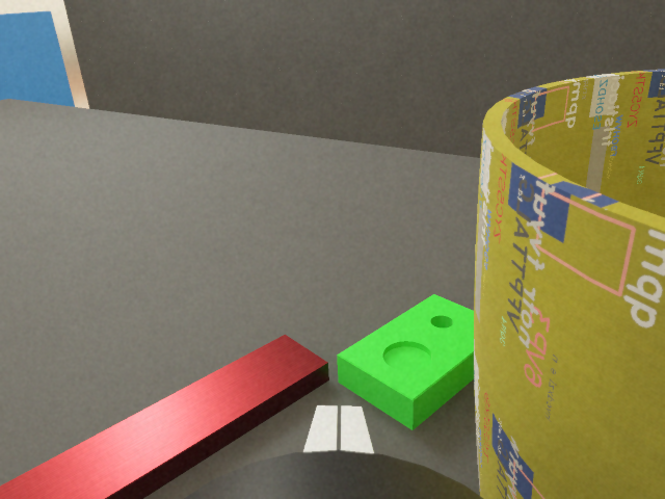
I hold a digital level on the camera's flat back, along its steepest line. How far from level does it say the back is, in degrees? 64 deg.
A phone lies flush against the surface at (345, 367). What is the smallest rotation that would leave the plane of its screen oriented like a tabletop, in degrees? 89 deg.
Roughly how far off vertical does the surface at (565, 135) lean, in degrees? 1 deg.
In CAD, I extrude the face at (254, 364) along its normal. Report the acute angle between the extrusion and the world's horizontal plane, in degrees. 90 deg.
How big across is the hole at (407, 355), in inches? 0.9 in.
